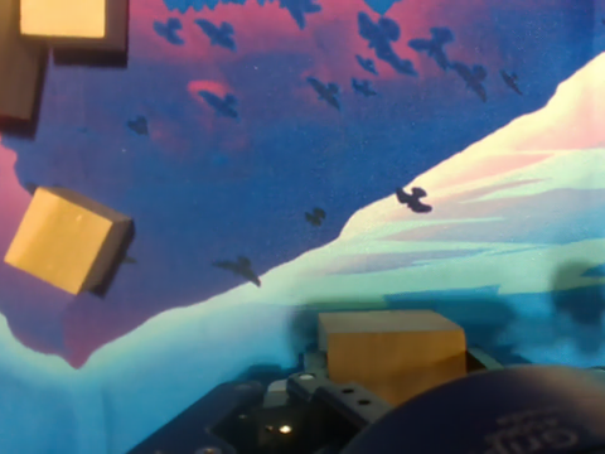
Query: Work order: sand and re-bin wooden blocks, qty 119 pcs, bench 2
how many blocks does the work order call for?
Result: 119 pcs
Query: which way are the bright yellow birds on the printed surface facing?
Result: The birds aren't yellow, they're dark silhouettes.
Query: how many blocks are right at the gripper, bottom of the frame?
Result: just one
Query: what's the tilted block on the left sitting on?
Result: the colourful printed surface
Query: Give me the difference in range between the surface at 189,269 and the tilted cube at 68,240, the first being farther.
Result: 3.2 centimetres
